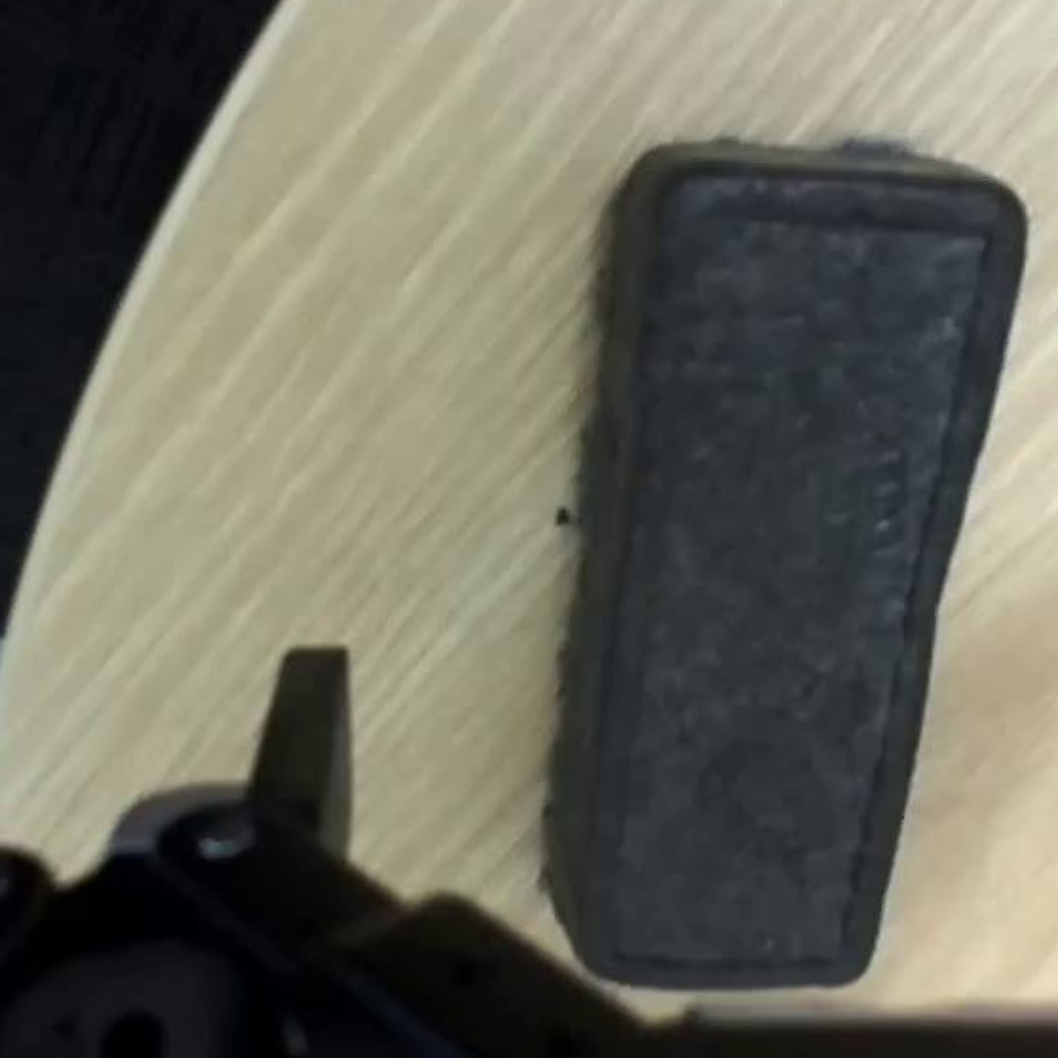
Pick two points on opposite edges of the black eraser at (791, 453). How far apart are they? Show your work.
Actual span ≈ 12.2 cm
Edges: (728, 987), (827, 152)
Span in the image = √((827 - 728)² + (987 - 152)²) = 841 px
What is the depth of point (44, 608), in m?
0.209
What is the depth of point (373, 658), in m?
0.218
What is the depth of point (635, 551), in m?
0.187
